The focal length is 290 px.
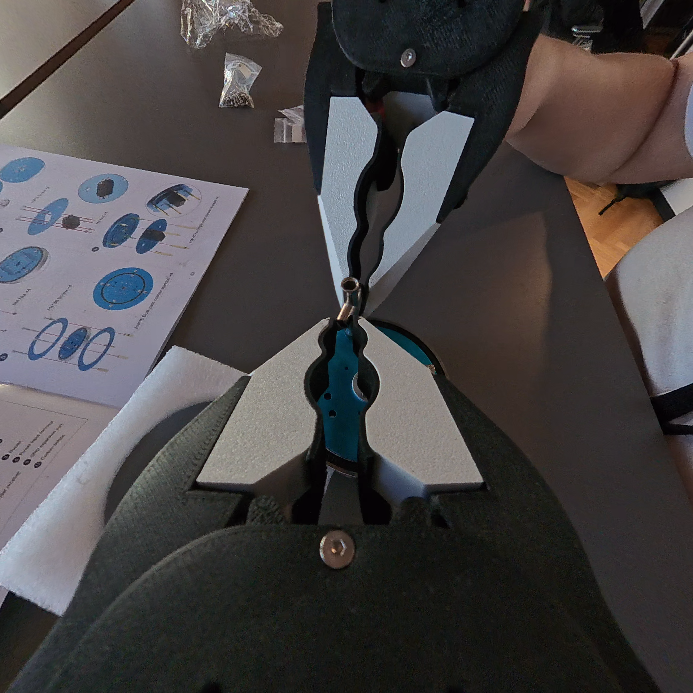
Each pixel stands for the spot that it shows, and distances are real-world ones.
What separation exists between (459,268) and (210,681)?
256 mm

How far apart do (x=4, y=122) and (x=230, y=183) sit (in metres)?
0.246

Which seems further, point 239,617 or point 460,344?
point 460,344

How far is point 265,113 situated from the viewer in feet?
1.070

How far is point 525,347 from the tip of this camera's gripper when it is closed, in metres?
0.144

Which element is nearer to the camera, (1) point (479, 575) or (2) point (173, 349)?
(1) point (479, 575)

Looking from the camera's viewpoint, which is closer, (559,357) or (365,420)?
(365,420)

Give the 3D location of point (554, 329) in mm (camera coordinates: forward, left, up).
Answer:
(220, -157, 13)

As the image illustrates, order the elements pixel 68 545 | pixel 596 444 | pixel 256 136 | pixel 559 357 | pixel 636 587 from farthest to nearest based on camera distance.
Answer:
pixel 256 136 > pixel 559 357 > pixel 596 444 > pixel 636 587 > pixel 68 545

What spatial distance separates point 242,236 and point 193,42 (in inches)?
14.22

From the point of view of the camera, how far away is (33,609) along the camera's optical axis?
0.132m

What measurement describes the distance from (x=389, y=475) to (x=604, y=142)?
341mm

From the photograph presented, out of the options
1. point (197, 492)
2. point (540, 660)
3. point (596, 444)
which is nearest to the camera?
point (540, 660)

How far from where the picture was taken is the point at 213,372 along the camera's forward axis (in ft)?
0.559

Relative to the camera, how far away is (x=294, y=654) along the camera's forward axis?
0.130 ft

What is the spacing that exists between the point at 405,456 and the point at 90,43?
61.8 cm

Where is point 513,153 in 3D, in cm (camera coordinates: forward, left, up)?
(31.6, -18.1, 21.0)

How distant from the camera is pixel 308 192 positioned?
0.272 m

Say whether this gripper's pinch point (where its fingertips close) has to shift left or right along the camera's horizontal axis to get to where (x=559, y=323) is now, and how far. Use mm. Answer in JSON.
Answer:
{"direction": "right", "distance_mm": 163}

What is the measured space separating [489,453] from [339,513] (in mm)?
115

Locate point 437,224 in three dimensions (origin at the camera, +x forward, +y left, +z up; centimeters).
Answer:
(13.7, -4.3, 5.7)

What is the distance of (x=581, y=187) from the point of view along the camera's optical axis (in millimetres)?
2221

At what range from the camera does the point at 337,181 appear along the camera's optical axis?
14.2 cm

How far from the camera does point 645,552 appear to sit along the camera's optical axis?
158 mm

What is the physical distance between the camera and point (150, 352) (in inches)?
7.51

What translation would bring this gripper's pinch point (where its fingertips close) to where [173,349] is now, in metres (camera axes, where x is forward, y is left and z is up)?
(0.019, 0.102, -0.016)

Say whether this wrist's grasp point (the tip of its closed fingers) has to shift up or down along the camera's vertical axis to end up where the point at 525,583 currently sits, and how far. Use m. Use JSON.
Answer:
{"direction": "down", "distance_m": 0.052}
